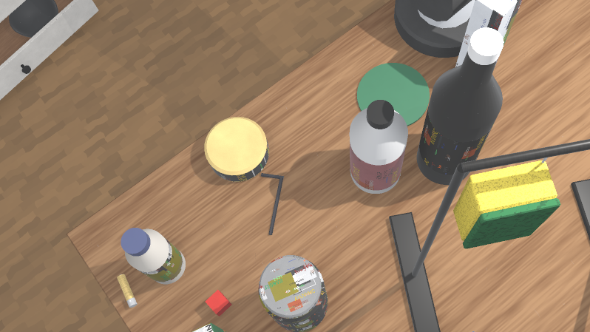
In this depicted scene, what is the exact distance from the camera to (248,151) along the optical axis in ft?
2.844

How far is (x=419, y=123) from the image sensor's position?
0.897 m

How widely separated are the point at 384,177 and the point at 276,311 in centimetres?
22.4

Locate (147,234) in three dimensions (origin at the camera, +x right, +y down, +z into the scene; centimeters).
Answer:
(-16.7, 7.8, 73.9)

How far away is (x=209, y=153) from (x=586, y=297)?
20.22 inches

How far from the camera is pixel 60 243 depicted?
74.03 inches

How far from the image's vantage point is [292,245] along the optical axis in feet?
2.800

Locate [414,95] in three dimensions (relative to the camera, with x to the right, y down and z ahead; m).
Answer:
(0.168, -0.099, 0.908)

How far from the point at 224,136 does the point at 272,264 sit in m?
0.232

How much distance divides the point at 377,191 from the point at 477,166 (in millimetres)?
410

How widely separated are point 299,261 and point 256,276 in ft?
0.482

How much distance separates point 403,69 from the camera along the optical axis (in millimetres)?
924

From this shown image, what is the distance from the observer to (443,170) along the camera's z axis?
815 mm

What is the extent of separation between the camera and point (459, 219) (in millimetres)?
534

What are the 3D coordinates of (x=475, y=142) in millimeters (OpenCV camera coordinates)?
(203, -27, 729)

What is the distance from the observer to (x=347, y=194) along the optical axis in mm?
871

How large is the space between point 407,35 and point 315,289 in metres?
0.410

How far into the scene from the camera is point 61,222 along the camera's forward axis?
1903mm
